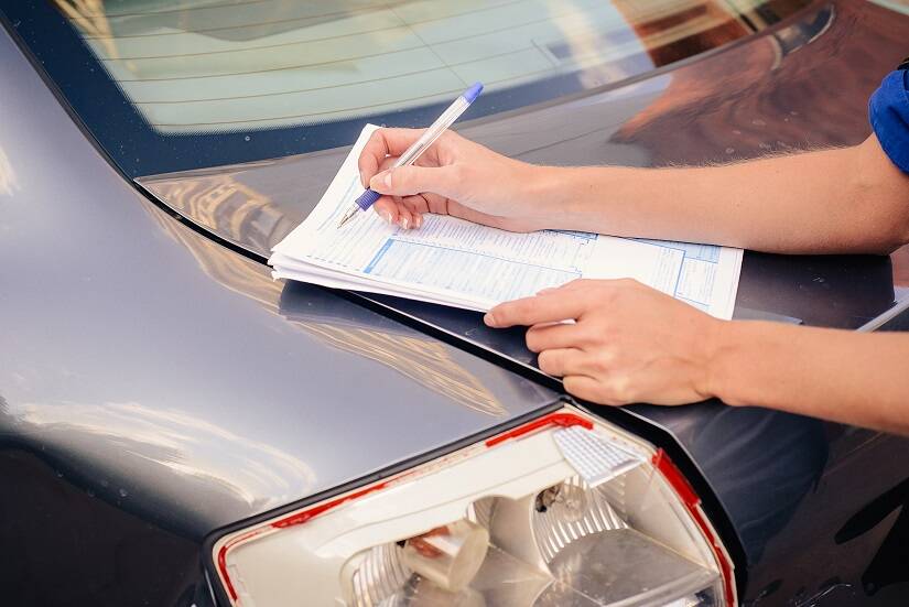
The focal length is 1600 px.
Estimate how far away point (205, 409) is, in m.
0.893
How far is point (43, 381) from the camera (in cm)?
92.0
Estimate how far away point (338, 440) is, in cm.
87.6
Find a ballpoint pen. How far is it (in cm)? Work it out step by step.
Location: (418, 147)
Edges: (338, 227), (480, 84)
Span in the image = sqrt((480 - 338)^2 + (227 - 84)^2) = 202 px
Real span ≈ 13.4 cm
Depth = focal length * real span / span in the image = 1600 * 13.4 / 202 = 106.1 cm
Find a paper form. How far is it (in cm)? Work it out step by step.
Location: (487, 258)
Edges: (282, 241), (735, 278)
Span in the image = sqrt((735 - 282)^2 + (278 - 241)^2) = 455 px
Real span ≈ 28.6 cm
Depth = focal length * real span / span in the image = 1600 * 28.6 / 455 = 100.6 cm
